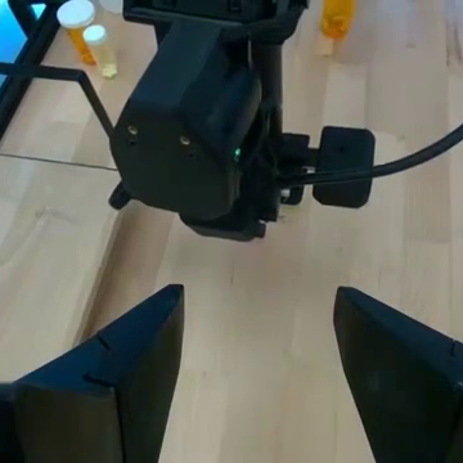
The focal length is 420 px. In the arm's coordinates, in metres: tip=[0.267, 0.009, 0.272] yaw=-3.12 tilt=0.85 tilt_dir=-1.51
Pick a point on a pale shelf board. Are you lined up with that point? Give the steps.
Pale shelf board: at (1, 245)
Spot straight below the gripper: (253, 414)
Gap right in the picture ≈ -0.235 m
Gap up in the picture ≈ 0.146 m
Picture right, in the arm's axes = (cos(yaw), sin(yaw)) = (cos(-3.12), sin(-3.12)) = (-1.000, -0.022)
Picture up, in the arm's axes = (-sin(yaw), cos(yaw)) = (0.022, -1.000)
Move = gap right × picture right + gap up × picture up = -0.235 × (-1.000, -0.022) + 0.146 × (0.022, -1.000) = (0.238, -0.141) m
New position = tip + move = (0.267, 0.009) + (0.238, -0.141) = (0.505, -0.132) m
Distance to move = √(0.238² + (-0.141)²) = 0.277 m
Lined up (within 0.02 m)? 0.277 ≥ 0.02, so no
